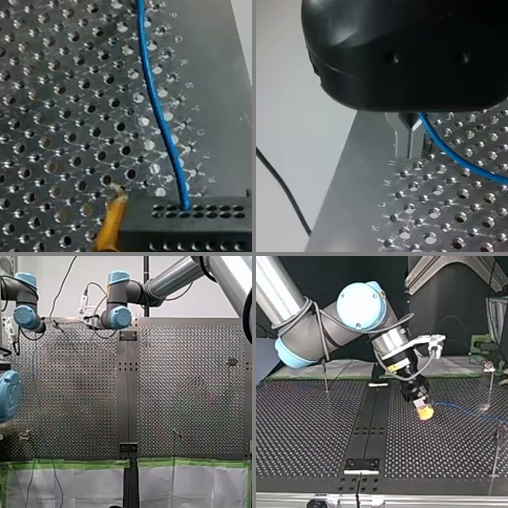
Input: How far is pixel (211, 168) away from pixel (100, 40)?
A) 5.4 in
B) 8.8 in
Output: A
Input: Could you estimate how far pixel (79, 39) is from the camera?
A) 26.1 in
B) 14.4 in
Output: B
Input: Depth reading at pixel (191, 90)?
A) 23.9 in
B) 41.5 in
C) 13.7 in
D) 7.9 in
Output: C
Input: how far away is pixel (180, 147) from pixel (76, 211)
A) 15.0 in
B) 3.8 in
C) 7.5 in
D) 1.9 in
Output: B
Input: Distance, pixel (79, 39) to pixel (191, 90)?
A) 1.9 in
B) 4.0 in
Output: B
